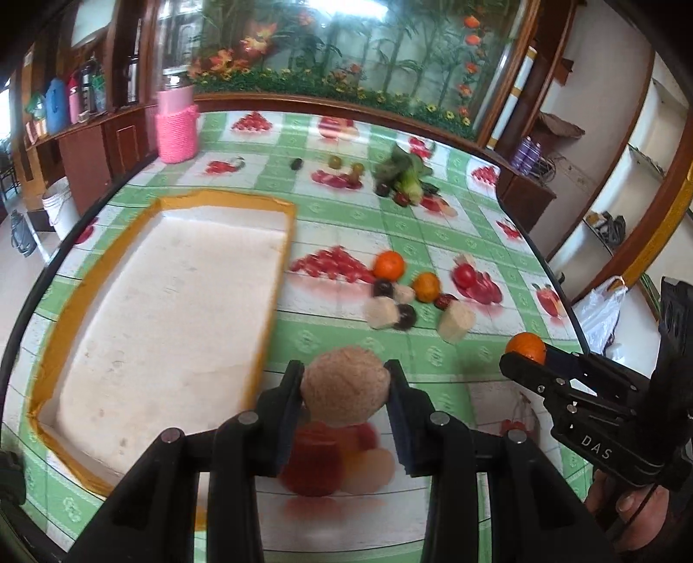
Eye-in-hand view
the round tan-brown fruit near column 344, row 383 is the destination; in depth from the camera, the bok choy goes closer
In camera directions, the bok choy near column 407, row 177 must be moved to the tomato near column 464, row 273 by 4.0 centimetres right, 17.1 centimetres down and 10.5 centimetres back.
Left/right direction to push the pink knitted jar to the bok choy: right.
